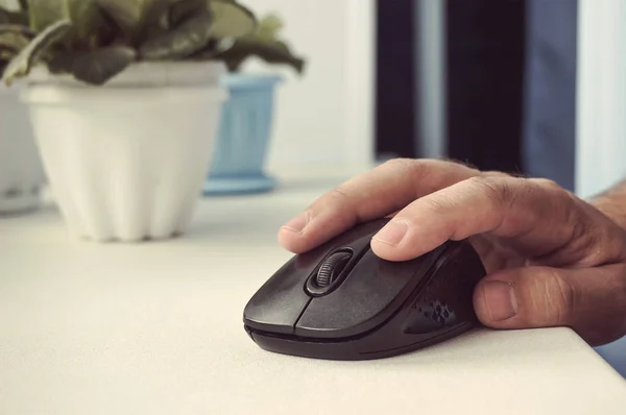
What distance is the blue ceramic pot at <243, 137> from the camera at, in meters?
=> 1.03 meters
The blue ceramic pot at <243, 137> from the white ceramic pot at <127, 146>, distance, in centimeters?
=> 28 centimeters
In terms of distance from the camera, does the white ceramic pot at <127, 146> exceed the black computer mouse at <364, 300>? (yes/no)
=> yes
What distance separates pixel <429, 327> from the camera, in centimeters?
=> 54 centimeters
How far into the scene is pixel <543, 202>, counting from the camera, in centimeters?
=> 59 centimeters
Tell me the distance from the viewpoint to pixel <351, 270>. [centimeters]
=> 55 centimeters
